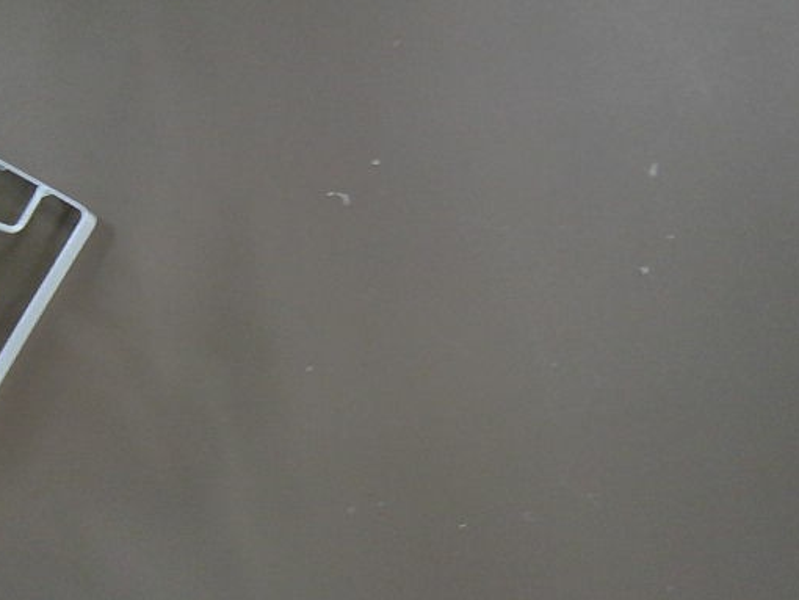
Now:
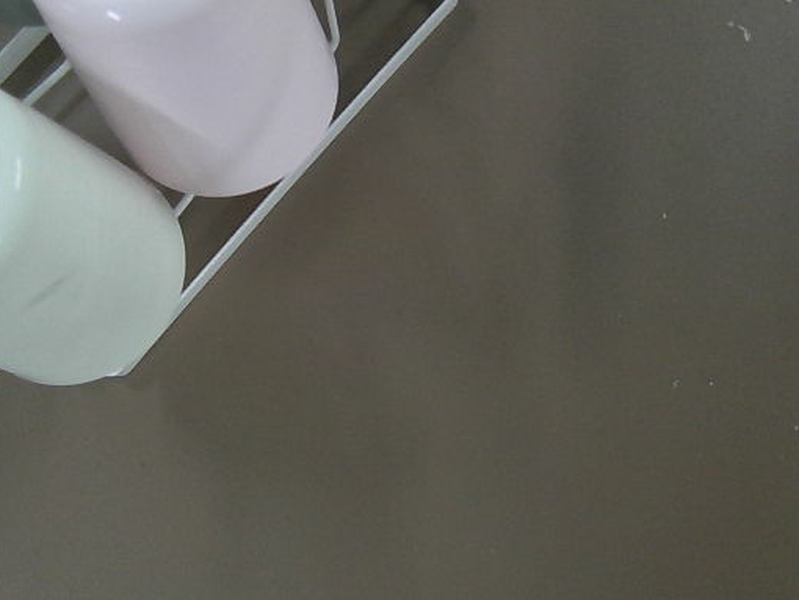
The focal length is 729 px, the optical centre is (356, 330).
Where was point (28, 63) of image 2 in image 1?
out of view
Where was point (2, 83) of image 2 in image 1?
out of view
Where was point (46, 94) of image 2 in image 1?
out of view
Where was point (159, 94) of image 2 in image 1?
out of view
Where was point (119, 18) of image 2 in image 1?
out of view
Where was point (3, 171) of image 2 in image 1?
out of view
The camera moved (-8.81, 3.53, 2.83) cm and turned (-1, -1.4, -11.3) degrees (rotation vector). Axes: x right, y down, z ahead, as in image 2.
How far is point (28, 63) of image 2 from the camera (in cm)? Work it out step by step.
In image 1: out of view, so can't triangulate
Estimated depth ≈ 32.3 cm
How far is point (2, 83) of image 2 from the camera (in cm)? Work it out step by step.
In image 1: out of view, so can't triangulate
Estimated depth ≈ 32.4 cm
